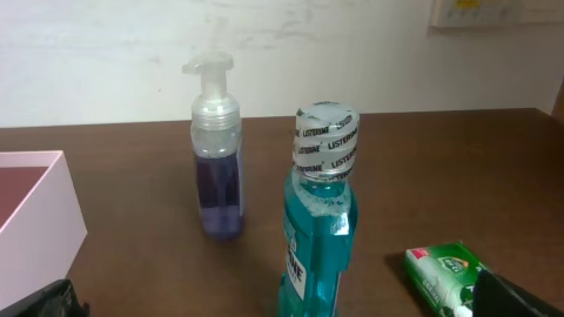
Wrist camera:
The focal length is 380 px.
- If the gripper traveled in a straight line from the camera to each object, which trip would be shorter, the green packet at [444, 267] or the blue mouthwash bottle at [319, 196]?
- the blue mouthwash bottle
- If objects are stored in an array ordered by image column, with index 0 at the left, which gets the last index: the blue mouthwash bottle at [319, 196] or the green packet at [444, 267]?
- the green packet
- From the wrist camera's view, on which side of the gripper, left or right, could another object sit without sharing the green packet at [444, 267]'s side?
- left
